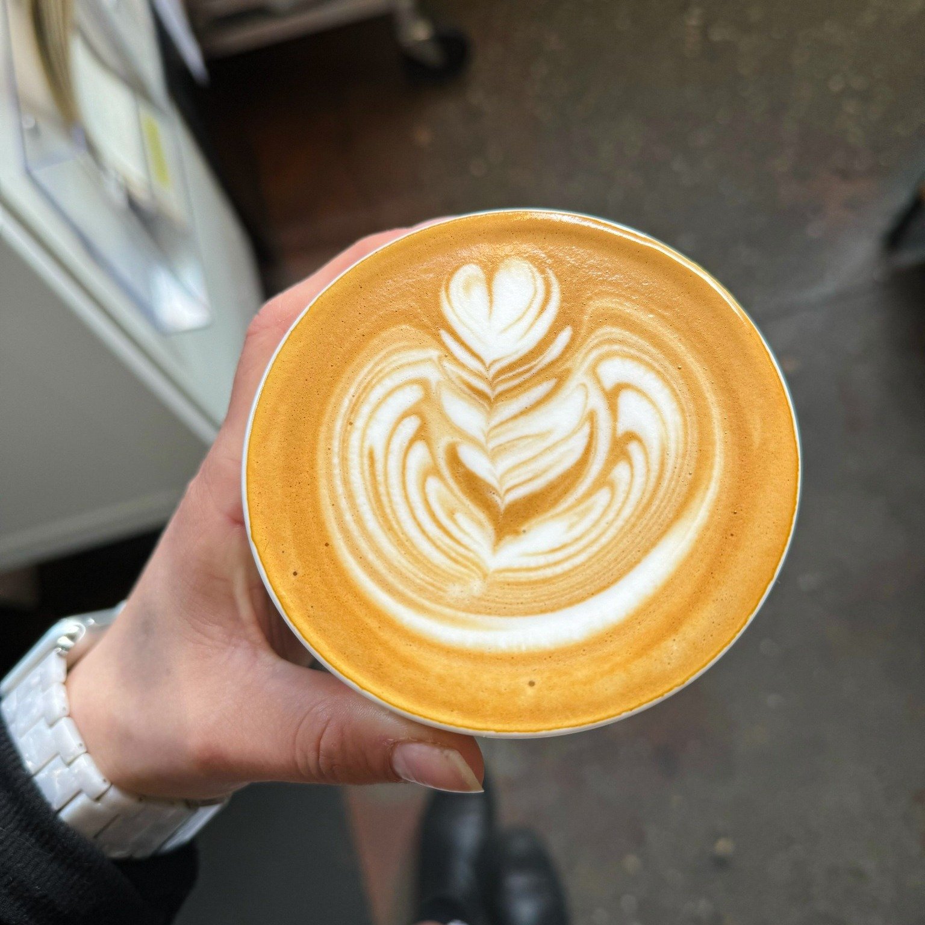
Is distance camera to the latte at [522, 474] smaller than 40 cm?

yes

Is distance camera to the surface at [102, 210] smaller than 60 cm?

yes

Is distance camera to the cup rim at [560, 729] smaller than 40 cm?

yes

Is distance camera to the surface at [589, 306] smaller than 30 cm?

yes

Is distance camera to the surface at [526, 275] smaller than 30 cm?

yes

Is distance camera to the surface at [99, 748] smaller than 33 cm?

yes

